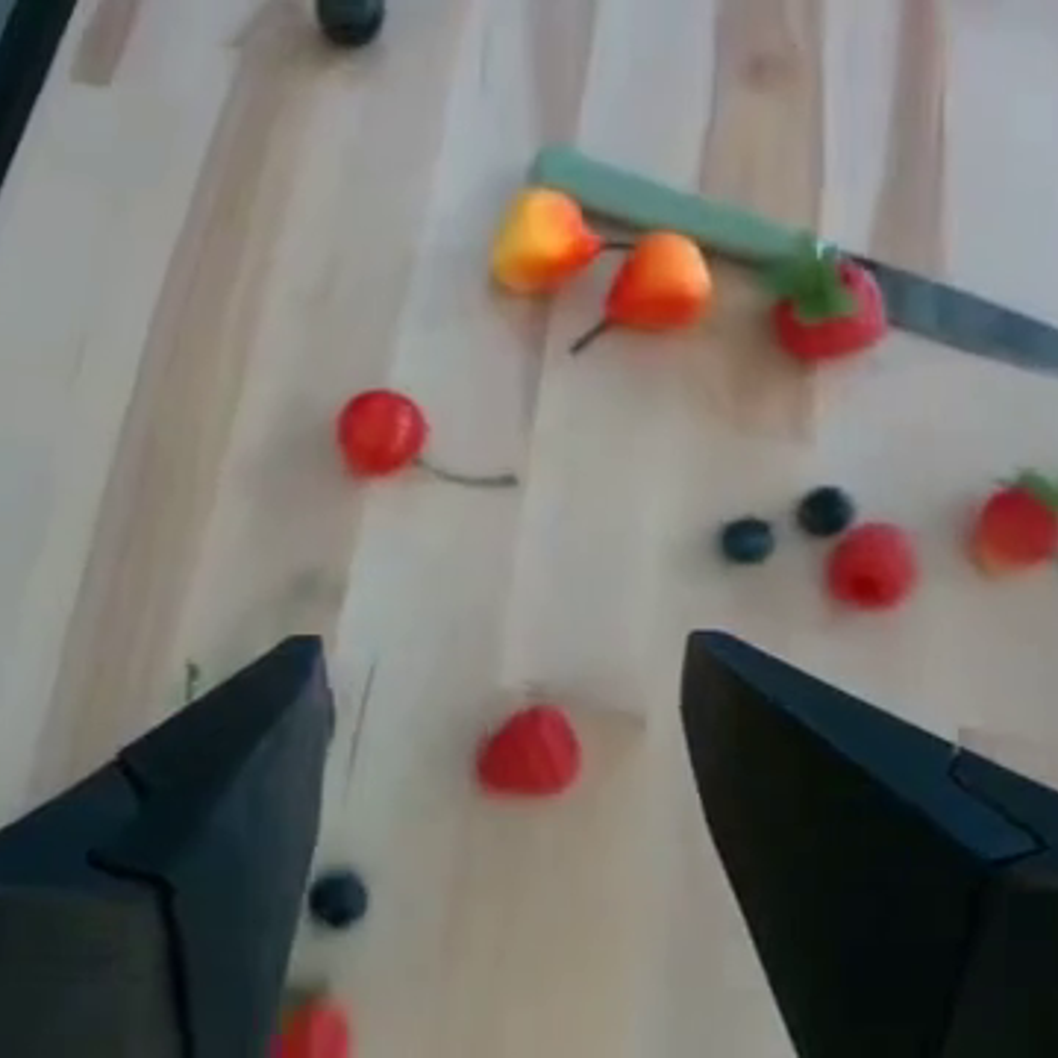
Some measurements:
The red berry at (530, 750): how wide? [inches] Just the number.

1.1

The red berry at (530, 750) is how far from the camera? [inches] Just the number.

9.8

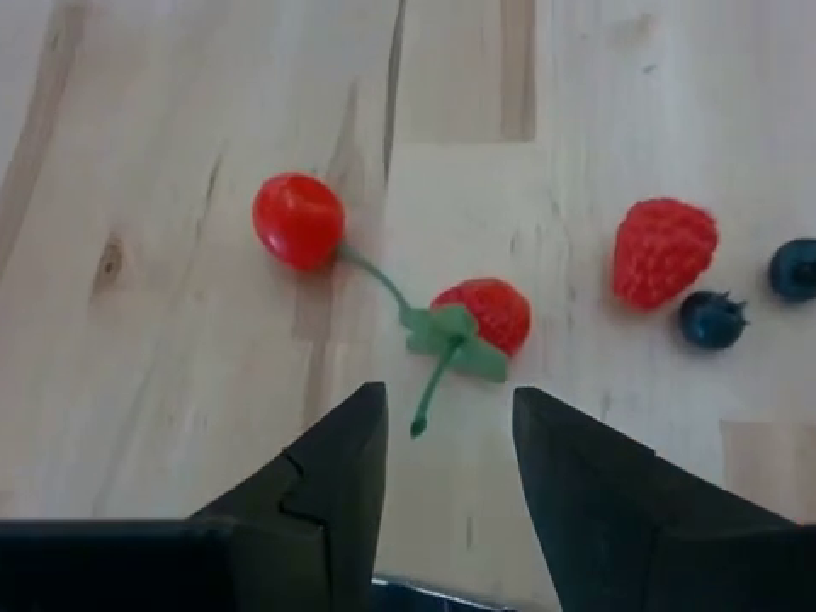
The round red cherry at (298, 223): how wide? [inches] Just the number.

1.1

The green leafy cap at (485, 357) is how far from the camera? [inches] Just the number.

5.2

